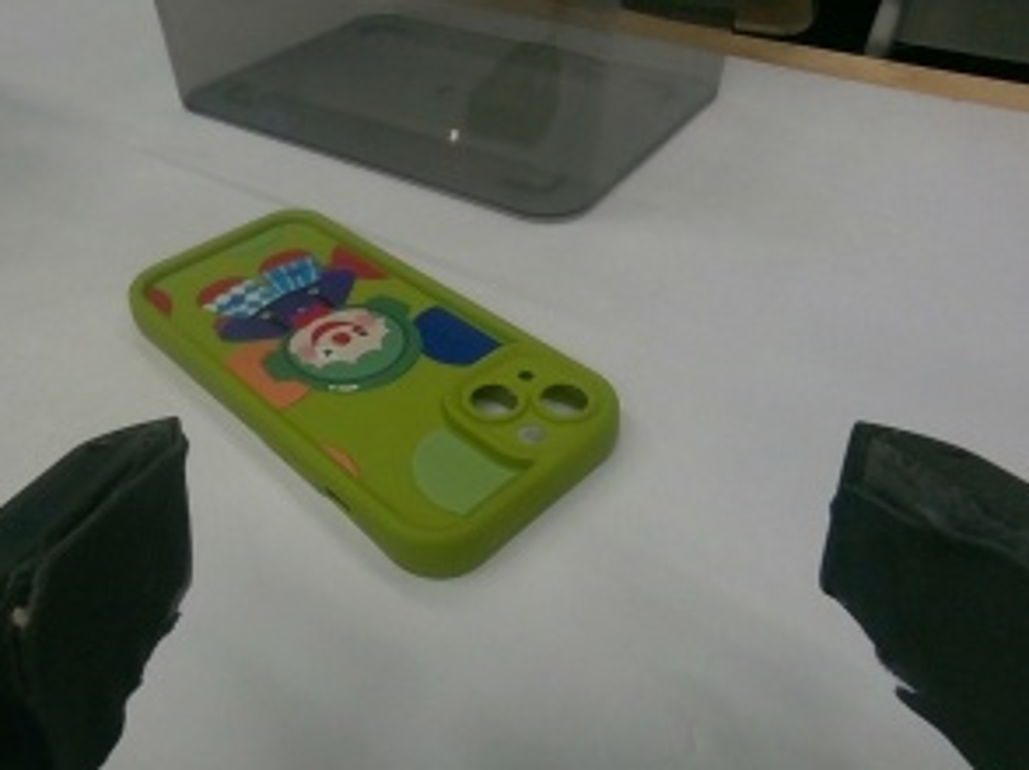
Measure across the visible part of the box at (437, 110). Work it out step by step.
Physical size ≈ 24.0 cm
Opposite edges: (190, 110), (701, 110)
Size in the image = 701 − 190 = 511 px
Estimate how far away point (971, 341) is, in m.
0.229
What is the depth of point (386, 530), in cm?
17.4
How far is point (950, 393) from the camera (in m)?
0.213
